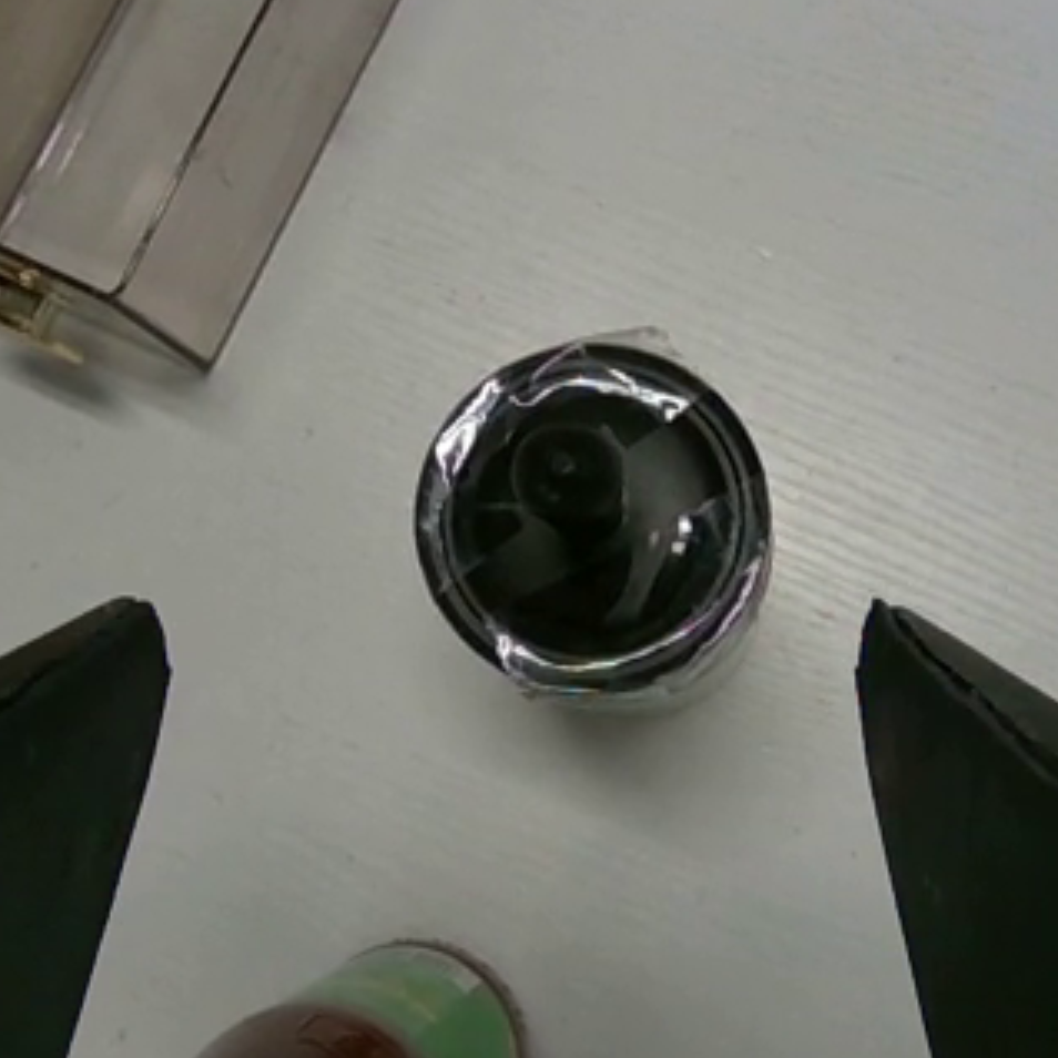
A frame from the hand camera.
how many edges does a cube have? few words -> 12 edges
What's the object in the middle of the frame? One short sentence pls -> It's a round container with a black top, covered in shiny clear wrap.
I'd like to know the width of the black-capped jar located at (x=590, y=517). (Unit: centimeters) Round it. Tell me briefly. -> My estimate is 6cm.
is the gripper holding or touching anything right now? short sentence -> No, the gripper is open and isn't holding or touching anything.
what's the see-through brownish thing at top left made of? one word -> Plastic
